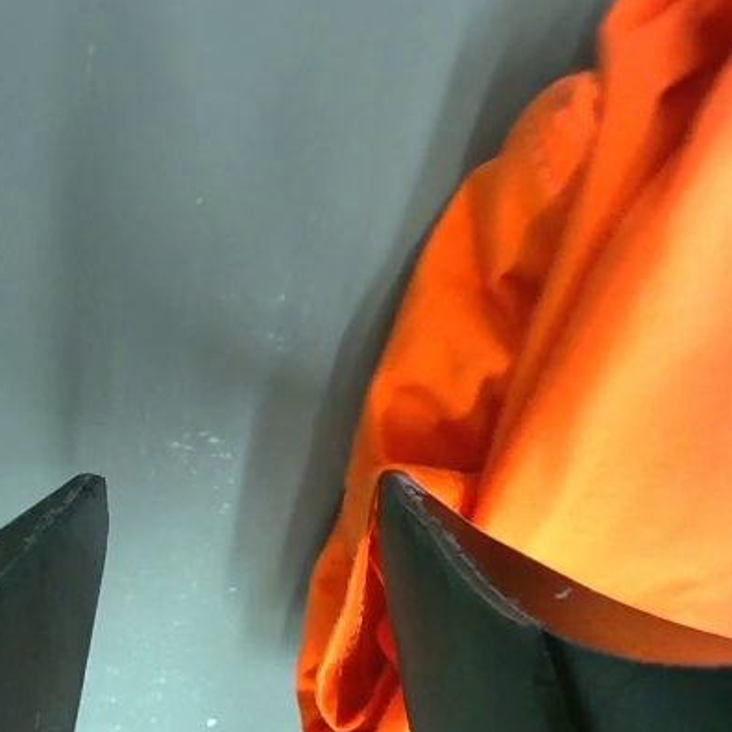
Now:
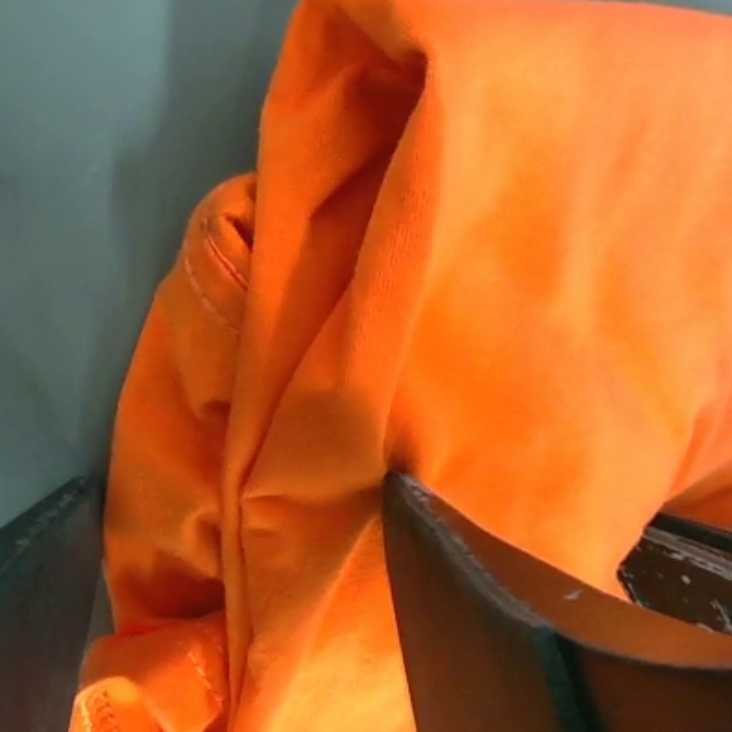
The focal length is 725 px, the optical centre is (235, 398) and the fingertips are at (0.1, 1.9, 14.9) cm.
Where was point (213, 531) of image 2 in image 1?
[491, 399]
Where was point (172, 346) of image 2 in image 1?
[480, 225]
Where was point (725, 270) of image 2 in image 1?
out of view
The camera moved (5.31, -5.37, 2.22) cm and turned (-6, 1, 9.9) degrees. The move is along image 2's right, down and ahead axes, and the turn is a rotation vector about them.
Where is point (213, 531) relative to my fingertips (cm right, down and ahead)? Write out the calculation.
In image 1: (491, 399)
Lens distortion: small
Without the rotation = (491, 399) rotated by (6, -1, -9.9) degrees = (469, 280)
Shift in x = 469 - 213 = 256 px
Pixels from centre = 469 - 235 = 234 px
Depth = (focal length · move right - pixels from centre · move ahead) / shift = (725 · 5.31 - 234 · 2.22) / 256 = (3849.75 - 519.48) / 256 = 3330.27 / 256 = 13.0 cm
Right of the camera = (x - centre x) · depth / focal length = (213 - 235) · 13.0 / 725 = -0.4 cm
Down from the camera = (y - centre y) · depth / focal length = (531 - 398) · 13.0 / 725 = 2.4 cm
Offset = (right, down, depth) - fingertips = (-0.4, 2.4, 13.0) - (0.1, 1.9, 14.9) = (-0.5, 0.5, -1.9) cm
Between the fingers? maybe
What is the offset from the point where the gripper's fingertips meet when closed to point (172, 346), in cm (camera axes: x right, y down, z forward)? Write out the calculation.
In image 1: (480, 225)
Lens distortion: small
Without the rotation = (480, 225) rotated by (6, -1, -9.9) degrees = (433, 104)
Shift in x = 433 - 172 = 261 px
Pixels from centre = 433 - 235 = 198 px
Depth = (focal length · move right - pixels from centre · move ahead) / shift = (725 · 5.31 - 198 · 2.22) / 261 = (3849.75 - 439.56) / 261 = 3410.19 / 261 = 13.1 cm
Right of the camera = (x - centre x) · depth / focal length = (172 - 235) · 13.1 / 725 = -1.1 cm
Down from the camera = (y - centre y) · depth / focal length = (346 - 398) · 13.1 / 725 = -0.9 cm
Offset = (right, down, depth) - fingertips = (-1.1, -0.9, 13.1) - (0.1, 1.9, 14.9) = (-1.2, -2.8, -1.8) cm
Between the fingers? no
